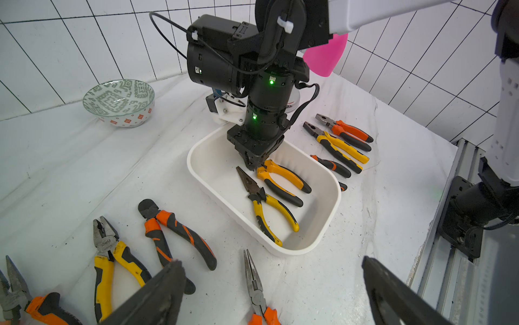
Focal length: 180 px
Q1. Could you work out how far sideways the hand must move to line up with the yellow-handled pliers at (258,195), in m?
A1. Left by 0.018 metres.

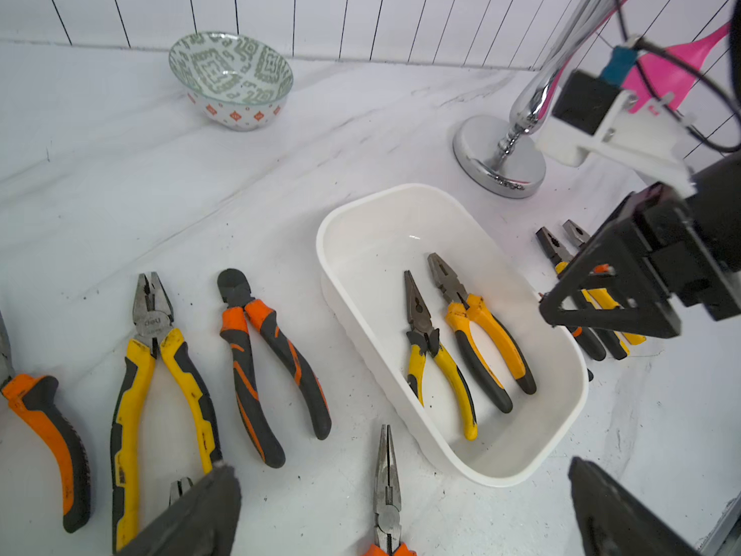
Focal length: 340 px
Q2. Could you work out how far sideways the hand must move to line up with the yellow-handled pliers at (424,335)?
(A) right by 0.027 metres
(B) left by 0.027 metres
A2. (A) right by 0.027 metres

